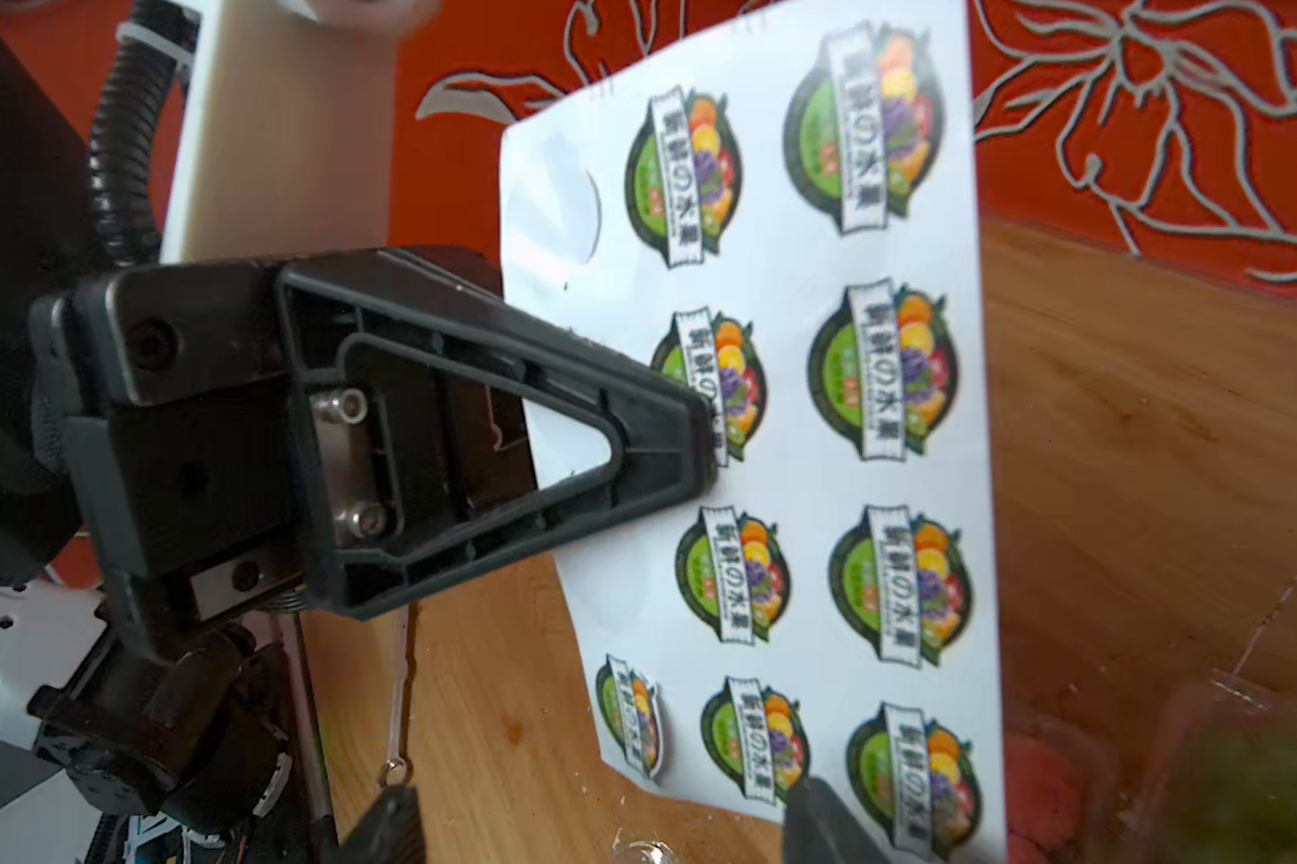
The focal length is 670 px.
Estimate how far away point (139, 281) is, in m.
0.12
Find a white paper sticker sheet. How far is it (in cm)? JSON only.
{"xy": [789, 607], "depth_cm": 12.1}
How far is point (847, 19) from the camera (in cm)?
9.5
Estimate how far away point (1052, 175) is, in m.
0.61
